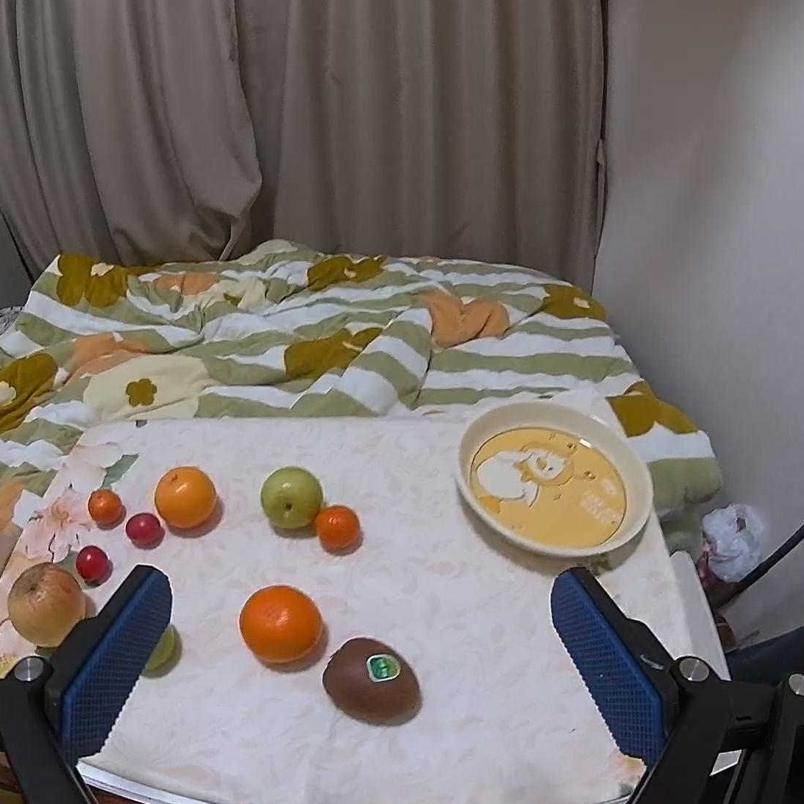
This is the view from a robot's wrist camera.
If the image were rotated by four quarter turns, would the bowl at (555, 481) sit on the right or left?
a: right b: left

a

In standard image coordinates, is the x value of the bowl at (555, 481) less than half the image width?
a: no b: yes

a

